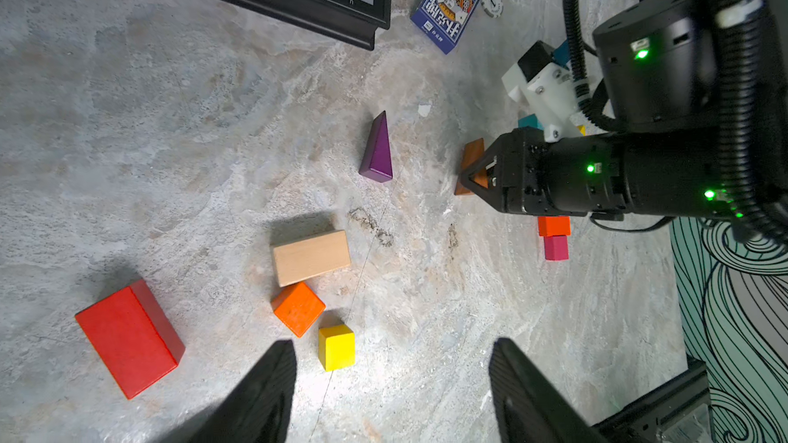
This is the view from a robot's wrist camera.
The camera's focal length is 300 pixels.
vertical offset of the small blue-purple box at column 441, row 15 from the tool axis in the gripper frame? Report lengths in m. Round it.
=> You'd move 0.10 m up.
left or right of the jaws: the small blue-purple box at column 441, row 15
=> right
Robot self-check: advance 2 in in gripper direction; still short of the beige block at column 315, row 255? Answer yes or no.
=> Yes
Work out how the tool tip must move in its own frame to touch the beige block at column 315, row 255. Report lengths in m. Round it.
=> Shift 0.06 m left, 0.07 m down and 0.13 m forward.
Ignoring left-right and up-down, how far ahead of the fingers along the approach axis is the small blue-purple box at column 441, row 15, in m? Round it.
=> 0.32 m.
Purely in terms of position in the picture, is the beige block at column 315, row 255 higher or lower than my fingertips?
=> The beige block at column 315, row 255 is higher in the picture.
